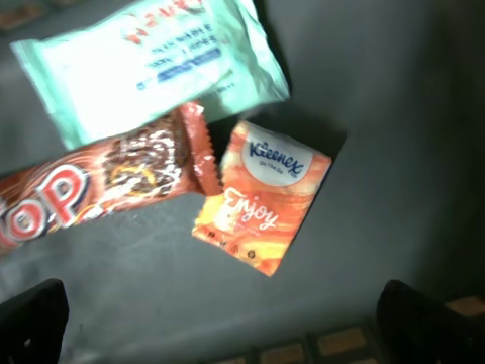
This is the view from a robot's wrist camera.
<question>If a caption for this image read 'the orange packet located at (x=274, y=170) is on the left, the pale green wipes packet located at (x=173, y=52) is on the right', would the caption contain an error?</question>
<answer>yes</answer>
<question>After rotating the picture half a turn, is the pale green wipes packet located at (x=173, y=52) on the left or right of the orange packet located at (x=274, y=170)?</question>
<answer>right</answer>
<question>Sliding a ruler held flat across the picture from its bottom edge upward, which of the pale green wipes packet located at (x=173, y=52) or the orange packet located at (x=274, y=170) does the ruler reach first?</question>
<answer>the orange packet</answer>
